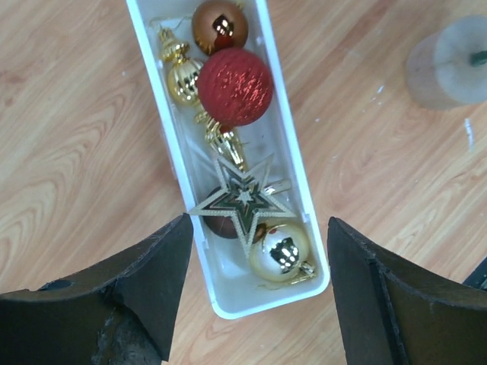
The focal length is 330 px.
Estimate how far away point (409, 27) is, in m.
0.320
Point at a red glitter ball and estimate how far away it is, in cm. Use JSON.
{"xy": [234, 80], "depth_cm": 23.3}
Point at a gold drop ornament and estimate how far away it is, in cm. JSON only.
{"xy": [183, 75], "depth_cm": 26.5}
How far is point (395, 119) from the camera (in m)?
0.328
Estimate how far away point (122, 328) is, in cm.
7.4
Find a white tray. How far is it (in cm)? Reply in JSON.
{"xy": [240, 296], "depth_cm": 28.5}
